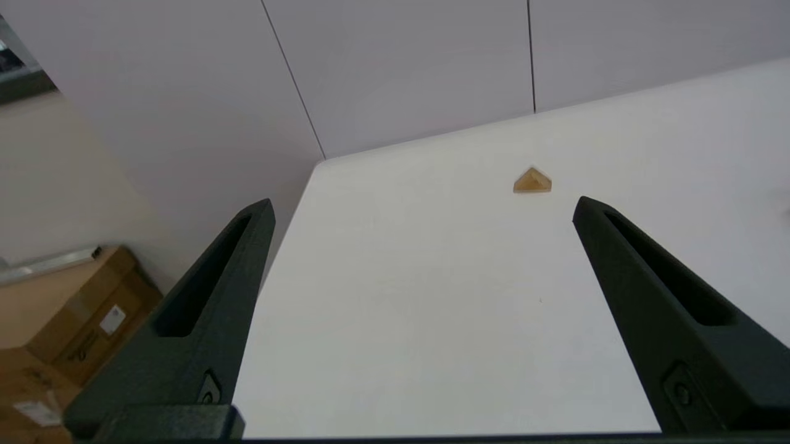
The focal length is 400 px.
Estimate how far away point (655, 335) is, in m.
0.085
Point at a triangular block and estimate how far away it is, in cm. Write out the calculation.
Location: (532, 180)
Edges: (517, 180), (549, 179)
Span in the image = √((549 − 517)² + (180 − 179)²) = 32 px
Physical span ≈ 4.1 cm
Distance = focal length × physical span ÷ span in the image = 400 × 4.1 ÷ 32 = 51.2 cm
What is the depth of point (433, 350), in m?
0.366
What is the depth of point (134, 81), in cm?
69.6
